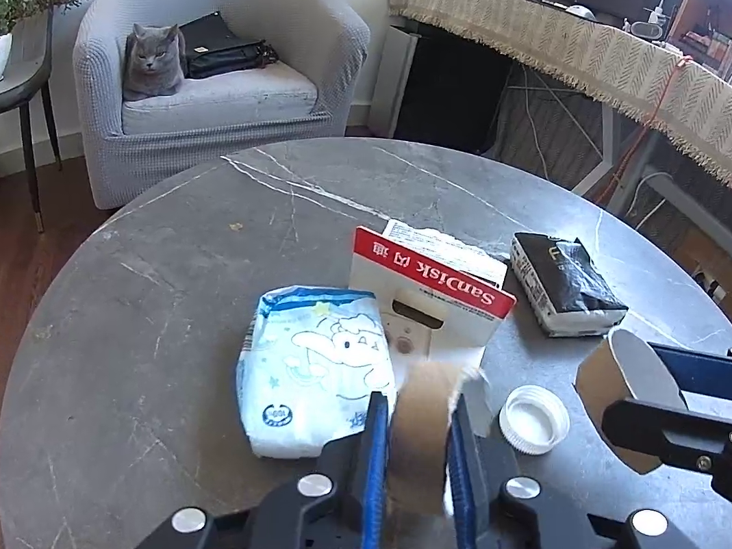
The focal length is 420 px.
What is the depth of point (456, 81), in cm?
142.8
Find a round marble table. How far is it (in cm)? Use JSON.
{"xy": [146, 325], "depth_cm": 16.5}
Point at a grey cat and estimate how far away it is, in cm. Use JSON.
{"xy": [151, 59], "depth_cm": 62.4}
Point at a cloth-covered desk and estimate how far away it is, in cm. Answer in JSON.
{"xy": [659, 64], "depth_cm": 66.0}
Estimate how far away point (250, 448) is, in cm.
14.1
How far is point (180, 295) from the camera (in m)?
0.183
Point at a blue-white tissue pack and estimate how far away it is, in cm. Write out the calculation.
Location: (317, 366)
Edge pixels: (235, 381), (390, 358)
Size in pixels = √((390 − 235)² + (381 − 358)²) = 157 px
Actual size ≈ 6.0 cm
Distance from the camera = focal length × actual size / size in pixels = 420 × 6.0 / 157 = 16.1 cm
